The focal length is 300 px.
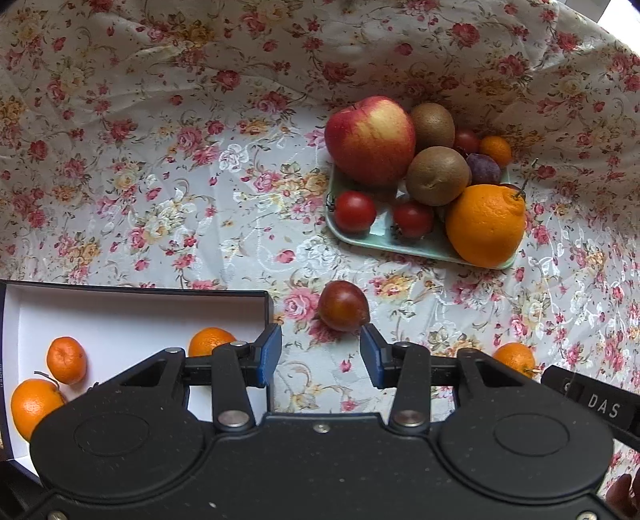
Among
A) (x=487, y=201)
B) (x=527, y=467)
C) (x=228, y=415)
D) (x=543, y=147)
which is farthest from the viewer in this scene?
(x=543, y=147)

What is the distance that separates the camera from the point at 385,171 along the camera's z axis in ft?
0.71

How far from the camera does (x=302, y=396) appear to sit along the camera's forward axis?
0.21 m

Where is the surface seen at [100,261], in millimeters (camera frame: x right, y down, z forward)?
(-216, 0, 232)

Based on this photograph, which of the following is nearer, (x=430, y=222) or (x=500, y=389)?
(x=500, y=389)

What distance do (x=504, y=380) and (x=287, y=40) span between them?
296 millimetres

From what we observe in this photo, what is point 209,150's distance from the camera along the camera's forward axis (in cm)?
27.0

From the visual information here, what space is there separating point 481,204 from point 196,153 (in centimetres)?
26.4

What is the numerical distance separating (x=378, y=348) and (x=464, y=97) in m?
0.25

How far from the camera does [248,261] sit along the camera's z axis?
23.7 centimetres

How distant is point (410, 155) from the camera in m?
0.21

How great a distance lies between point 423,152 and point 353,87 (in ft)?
0.35

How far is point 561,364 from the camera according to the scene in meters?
0.21

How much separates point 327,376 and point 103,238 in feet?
0.82

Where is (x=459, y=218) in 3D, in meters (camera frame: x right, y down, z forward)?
(0.103, -0.032, 0.207)

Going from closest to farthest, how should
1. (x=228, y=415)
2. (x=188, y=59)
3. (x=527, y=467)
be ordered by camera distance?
1. (x=527, y=467)
2. (x=228, y=415)
3. (x=188, y=59)

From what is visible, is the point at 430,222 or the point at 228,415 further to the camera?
the point at 430,222

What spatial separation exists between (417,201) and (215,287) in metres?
0.18

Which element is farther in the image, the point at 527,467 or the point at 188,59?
the point at 188,59

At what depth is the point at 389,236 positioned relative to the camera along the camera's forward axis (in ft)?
0.80

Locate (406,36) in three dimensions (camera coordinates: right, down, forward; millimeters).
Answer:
(72, -195, 198)

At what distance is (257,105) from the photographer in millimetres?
267

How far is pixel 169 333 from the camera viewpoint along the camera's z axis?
21.1 centimetres
